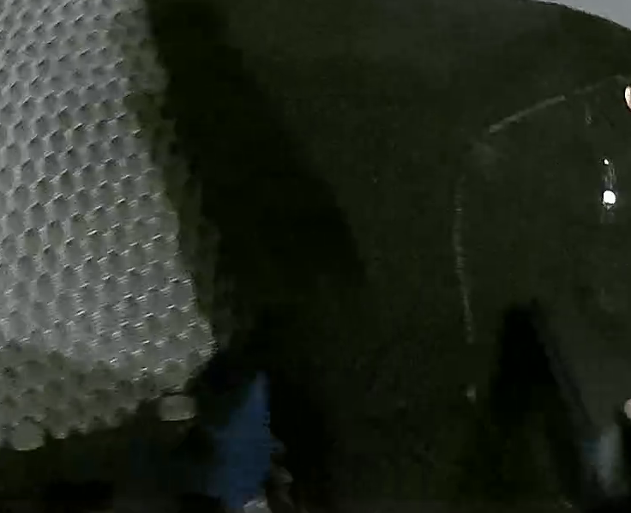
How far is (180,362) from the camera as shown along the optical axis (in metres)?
0.123

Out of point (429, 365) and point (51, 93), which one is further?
point (51, 93)

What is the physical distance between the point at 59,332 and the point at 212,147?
0.192 ft

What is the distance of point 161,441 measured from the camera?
0.075m

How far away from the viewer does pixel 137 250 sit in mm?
127

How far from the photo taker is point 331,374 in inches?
4.10

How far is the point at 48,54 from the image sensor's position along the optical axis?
0.125m

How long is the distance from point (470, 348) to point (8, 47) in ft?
0.458

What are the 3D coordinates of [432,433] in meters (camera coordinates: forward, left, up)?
(0.101, -0.022, -0.036)

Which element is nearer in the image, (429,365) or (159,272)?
(429,365)

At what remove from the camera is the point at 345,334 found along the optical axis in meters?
0.105

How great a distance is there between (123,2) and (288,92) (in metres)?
0.064

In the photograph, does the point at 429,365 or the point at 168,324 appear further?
the point at 168,324

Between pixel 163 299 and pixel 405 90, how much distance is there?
0.077 metres

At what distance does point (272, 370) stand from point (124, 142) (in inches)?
2.75

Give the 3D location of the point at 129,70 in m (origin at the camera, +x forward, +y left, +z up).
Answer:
(0.134, 0.053, 0.049)

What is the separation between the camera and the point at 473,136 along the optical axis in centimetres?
11.9

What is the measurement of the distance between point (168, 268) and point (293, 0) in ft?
0.249

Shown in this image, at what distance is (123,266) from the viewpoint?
4.91 inches

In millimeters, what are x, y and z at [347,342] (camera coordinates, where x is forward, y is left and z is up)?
(105, -6, -17)

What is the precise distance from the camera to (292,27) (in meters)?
0.126
